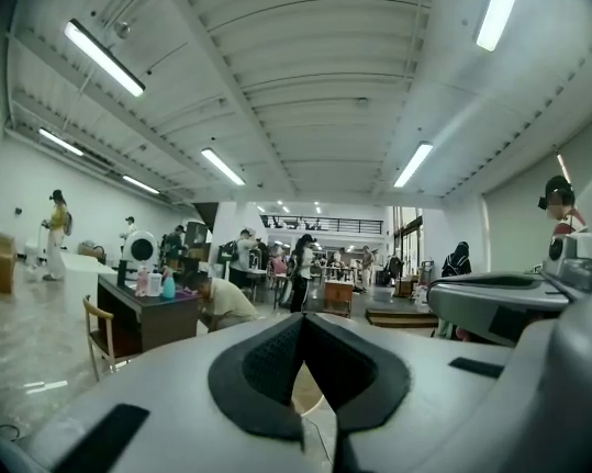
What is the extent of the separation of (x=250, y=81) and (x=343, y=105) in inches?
40.76

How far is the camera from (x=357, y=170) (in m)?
2.783

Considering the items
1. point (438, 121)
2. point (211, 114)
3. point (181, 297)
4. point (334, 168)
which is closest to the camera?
point (181, 297)

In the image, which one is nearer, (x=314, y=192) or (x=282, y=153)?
(x=282, y=153)

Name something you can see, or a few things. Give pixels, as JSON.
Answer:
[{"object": "person", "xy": [301, 271]}]

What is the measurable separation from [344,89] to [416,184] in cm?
263.6

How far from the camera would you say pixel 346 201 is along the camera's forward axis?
377.6cm

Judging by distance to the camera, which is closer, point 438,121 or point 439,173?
point 438,121

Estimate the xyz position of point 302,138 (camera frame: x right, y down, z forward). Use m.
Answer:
(0.087, -1.417, 2.182)

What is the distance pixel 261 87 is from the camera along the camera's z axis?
1.385 m

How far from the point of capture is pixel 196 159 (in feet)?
9.472

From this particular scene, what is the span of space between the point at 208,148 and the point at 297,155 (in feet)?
4.617

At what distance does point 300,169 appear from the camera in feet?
9.936

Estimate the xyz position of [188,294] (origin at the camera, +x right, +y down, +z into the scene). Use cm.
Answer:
(-74.4, 40.5, 101.0)

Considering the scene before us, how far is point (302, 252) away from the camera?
2.853m

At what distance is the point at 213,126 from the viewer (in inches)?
78.64

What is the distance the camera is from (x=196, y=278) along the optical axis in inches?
51.79

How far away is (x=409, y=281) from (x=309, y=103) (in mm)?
5072
